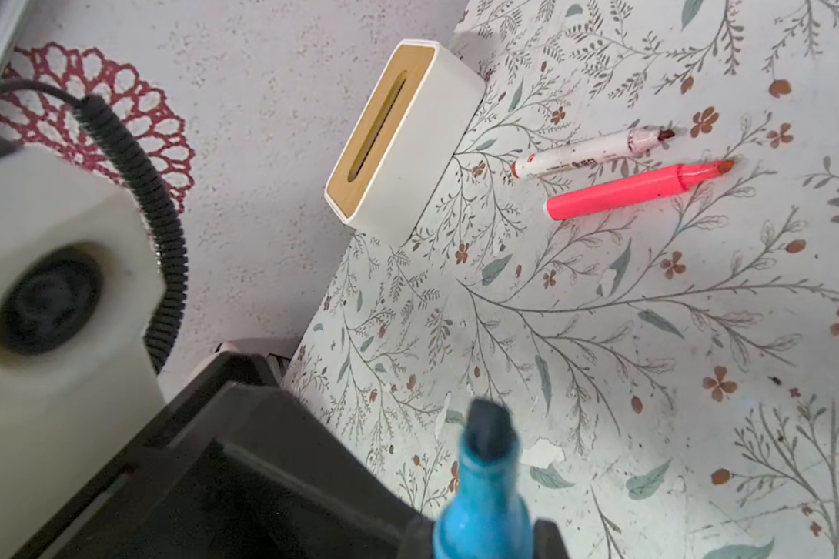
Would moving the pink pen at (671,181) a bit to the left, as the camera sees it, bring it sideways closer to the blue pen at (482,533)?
Yes

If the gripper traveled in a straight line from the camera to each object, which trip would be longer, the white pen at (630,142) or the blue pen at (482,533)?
The white pen

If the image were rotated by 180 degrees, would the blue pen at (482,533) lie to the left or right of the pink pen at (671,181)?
Right

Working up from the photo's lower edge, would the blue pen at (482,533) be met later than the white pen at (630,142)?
No

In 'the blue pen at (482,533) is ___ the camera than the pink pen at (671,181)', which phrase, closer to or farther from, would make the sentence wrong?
Farther from

